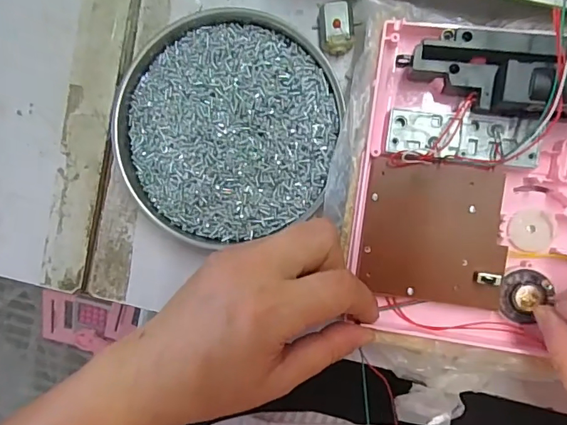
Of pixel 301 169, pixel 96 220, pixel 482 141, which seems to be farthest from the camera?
pixel 96 220

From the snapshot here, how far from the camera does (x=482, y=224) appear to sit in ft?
0.816

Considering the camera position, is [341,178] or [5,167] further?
[5,167]

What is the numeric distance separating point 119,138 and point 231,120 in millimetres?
70

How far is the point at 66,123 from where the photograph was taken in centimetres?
30.5

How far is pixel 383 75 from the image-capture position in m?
0.257

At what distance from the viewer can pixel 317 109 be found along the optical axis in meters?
0.275

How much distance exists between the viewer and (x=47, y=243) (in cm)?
31.2

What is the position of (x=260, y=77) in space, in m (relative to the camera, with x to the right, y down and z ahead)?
(-0.013, -0.080, 0.282)

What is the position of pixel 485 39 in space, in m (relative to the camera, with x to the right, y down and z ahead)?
(0.098, -0.084, 0.231)

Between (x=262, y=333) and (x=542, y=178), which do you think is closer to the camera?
(x=262, y=333)

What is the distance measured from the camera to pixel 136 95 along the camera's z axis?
0.951ft

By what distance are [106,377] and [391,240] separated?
6.43 inches

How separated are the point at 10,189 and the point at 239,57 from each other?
0.175m

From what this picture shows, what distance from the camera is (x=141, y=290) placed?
31.4cm

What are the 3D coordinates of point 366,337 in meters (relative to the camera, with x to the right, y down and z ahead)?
(0.044, 0.067, 0.253)

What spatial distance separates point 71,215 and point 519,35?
0.277 metres

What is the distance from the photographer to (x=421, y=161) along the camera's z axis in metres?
0.248

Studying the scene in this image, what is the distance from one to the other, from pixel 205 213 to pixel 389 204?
10.9 centimetres

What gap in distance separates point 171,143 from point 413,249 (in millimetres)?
153

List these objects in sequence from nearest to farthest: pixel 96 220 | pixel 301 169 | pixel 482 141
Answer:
pixel 482 141 < pixel 301 169 < pixel 96 220

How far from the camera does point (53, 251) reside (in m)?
0.312

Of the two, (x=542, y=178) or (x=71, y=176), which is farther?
(x=71, y=176)
